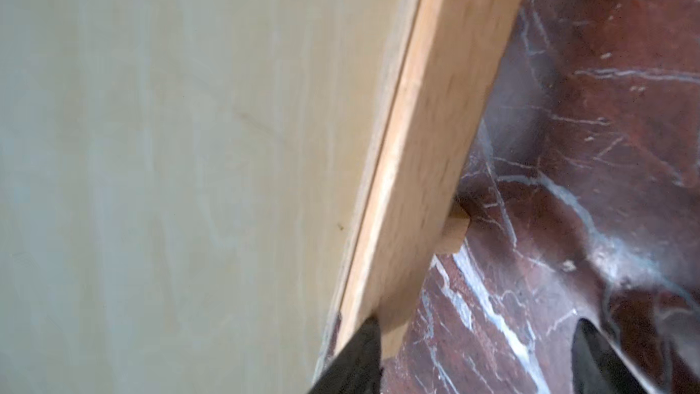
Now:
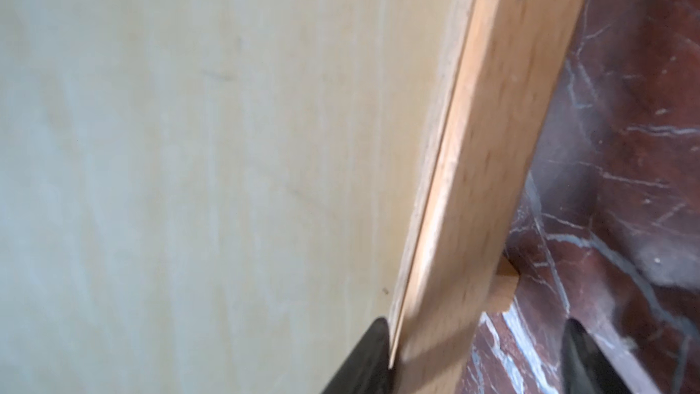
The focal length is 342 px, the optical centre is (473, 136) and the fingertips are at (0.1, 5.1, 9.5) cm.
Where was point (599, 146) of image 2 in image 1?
[549, 90]
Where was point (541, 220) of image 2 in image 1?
[492, 163]
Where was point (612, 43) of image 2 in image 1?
out of view
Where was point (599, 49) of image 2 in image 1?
out of view
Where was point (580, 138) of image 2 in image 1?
[532, 83]
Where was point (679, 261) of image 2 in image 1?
[614, 189]
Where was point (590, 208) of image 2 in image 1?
[539, 148]
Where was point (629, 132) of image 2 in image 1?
[577, 75]
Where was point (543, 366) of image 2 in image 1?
[490, 297]
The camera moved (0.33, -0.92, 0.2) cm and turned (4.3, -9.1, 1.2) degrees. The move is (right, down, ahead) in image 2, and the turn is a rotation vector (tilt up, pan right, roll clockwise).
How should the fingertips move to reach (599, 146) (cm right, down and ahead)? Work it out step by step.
Same point in image 1: (549, 90)
Lens distortion: small, but non-square pixels can throw off triangulation
Depth by eye ≈ 10.4 cm
Right of the camera = (x − centre x) × depth ÷ focal length = (599 − 473) × 10.4 ÷ 342 = 3.8 cm
Down from the camera = (y − centre y) × depth ÷ focal length = (146 − 136) × 10.4 ÷ 342 = 0.3 cm
From the fingertips = (right, down, depth) − fingertips = (3.8, 0.3, 10.4) − (0.1, 5.1, 9.5) = (3.7, -4.8, 0.9) cm
If I closed now, would that point be between the fingertips? no
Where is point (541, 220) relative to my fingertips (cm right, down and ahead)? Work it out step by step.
Same point in image 1: (492, 163)
Lens distortion: small, but non-square pixels can throw off triangulation
Depth by eye ≈ 12.3 cm
Right of the camera ≈ 2.4 cm
Down from the camera ≈ 2.8 cm
From the fingertips = (right, down, depth) − fingertips = (2.4, 2.8, 12.3) − (0.1, 5.1, 9.5) = (2.3, -2.3, 2.8) cm
If I closed now, would that point be between the fingertips? no
